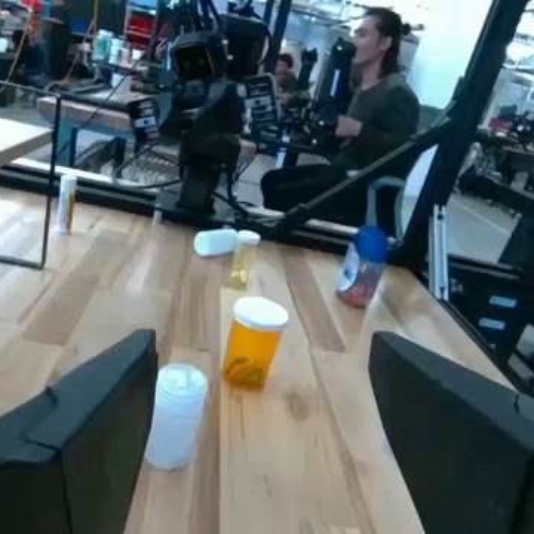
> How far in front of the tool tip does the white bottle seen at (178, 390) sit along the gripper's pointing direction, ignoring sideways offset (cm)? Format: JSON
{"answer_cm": 15.0}
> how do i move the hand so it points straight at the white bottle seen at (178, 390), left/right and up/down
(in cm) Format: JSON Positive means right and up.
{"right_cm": -4.1, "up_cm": -11.1}
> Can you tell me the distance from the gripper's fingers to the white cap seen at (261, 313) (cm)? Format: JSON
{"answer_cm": 27.7}
